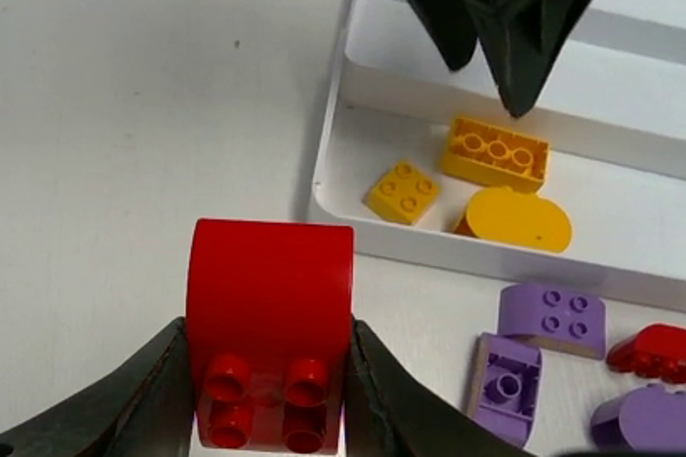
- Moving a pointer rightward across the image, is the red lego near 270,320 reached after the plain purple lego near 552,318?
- no
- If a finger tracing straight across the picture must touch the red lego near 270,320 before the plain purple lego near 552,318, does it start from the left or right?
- left
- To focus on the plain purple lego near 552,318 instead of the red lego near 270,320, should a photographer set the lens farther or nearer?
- farther
